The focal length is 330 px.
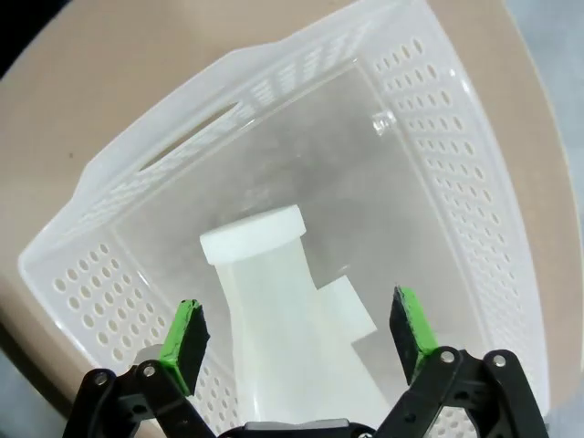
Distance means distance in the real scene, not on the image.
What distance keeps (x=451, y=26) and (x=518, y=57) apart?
0.188 feet

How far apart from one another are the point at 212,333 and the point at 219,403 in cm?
5.0

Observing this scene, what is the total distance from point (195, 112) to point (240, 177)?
0.080 meters

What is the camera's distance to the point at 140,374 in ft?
0.288

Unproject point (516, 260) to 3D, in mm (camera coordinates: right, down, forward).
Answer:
(105, 16, 130)

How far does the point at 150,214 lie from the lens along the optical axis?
0.188 metres

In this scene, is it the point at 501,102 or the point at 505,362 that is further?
the point at 501,102

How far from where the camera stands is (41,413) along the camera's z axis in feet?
0.792

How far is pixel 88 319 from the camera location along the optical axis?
146mm

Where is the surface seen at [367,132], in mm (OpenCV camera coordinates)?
(42, -53, 180)

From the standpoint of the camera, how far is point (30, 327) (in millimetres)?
213

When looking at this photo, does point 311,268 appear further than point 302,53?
Yes

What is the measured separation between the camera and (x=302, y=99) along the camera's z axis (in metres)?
0.174

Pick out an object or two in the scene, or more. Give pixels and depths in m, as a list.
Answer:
- flask [275, 292]: 0.148 m

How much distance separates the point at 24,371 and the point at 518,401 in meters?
0.358

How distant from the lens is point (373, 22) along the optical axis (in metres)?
0.111

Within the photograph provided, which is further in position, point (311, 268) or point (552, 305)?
point (552, 305)

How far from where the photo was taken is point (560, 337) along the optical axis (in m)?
0.236
